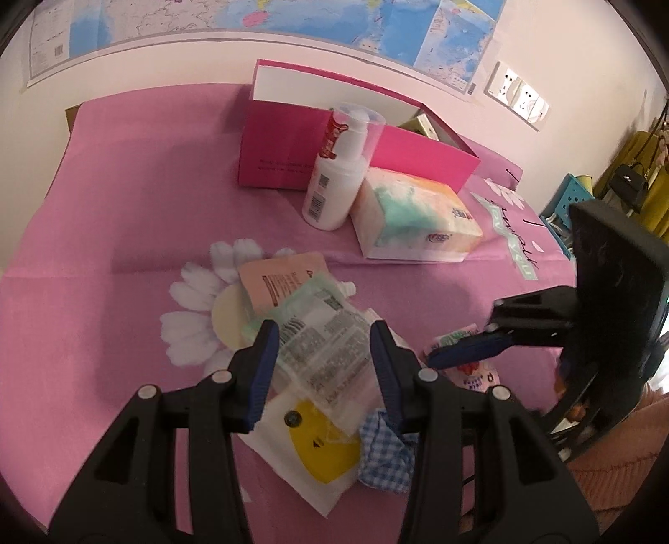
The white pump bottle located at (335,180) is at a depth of 20.0 cm.
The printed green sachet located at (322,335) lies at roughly 15.4 cm from the camera.
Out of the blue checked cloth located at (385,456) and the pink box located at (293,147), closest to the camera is the blue checked cloth.
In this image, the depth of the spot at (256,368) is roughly 8.0 cm.
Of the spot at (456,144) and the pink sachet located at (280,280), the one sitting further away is the spot at (456,144).
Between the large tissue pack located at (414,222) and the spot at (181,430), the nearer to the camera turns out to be the spot at (181,430).
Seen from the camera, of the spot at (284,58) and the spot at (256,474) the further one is the spot at (284,58).
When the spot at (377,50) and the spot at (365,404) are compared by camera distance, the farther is the spot at (377,50).
